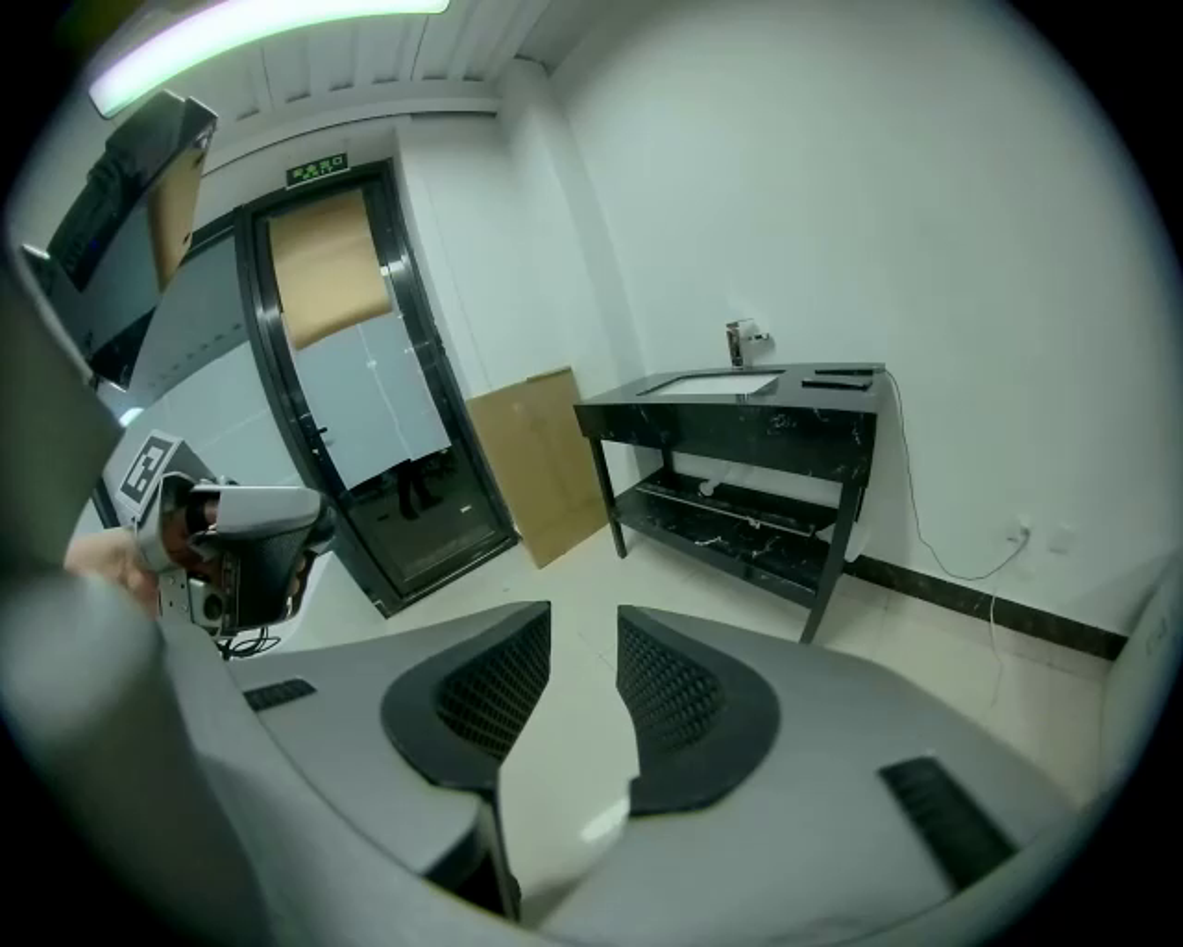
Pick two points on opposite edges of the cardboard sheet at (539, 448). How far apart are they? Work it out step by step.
Physical size ≈ 97.8 cm
Opposite edges: (517, 384), (574, 545)
Size in the image = √((574 − 517)² + (545 − 384)²) = 171 px
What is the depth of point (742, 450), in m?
0.600
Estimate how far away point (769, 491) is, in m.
1.032
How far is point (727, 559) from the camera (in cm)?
80.6
